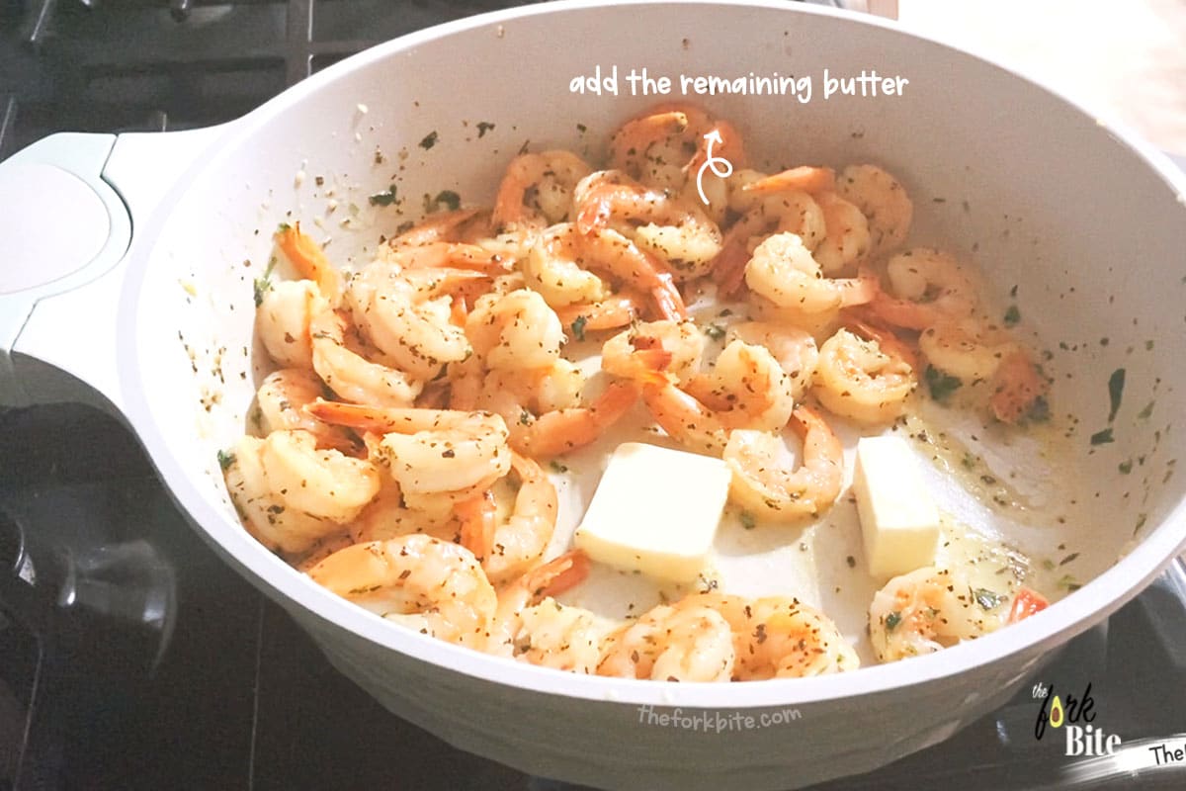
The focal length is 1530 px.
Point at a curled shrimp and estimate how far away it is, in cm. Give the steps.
Position in the image: (431, 448)
Endpoints: (304, 408), (509, 470)
Size in the image = sqrt((509 - 304)^2 + (470 - 408)^2) = 214 px
Physical size: about 5.4 cm
Distance = focal length * physical size / size in the image = 1530 * 5.4 / 214 = 38.6 cm
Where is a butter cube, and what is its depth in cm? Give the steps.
Position in the image: (654, 511)
Endpoints: (579, 548), (729, 471)
Size in the image = sqrt((729 - 579)^2 + (548 - 471)^2) = 169 px
Physical size: about 4.5 cm
Distance = focal length * physical size / size in the image = 1530 * 4.5 / 169 = 40.7 cm
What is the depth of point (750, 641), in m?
0.369
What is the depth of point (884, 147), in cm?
48.6
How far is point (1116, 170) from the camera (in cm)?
43.2
